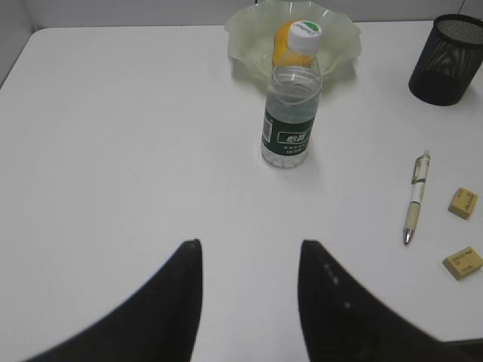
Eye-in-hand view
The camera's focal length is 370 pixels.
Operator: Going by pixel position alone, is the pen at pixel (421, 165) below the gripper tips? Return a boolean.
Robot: False.
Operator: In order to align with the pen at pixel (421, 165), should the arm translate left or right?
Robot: That's right.
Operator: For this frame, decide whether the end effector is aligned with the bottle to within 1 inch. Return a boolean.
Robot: false
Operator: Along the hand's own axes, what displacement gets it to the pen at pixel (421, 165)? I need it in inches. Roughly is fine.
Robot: In gripper coordinates, the offset from the fingertips to the pen at pixel (421, 165) is 8 inches to the right, 3 inches down and 13 inches forward.
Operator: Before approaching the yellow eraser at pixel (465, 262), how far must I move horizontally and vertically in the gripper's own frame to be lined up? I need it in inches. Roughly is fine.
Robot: Shift 8 inches to the right and 6 inches down.
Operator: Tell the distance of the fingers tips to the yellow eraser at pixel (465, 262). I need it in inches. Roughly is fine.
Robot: roughly 13 inches
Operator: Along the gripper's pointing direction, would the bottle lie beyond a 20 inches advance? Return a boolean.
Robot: false
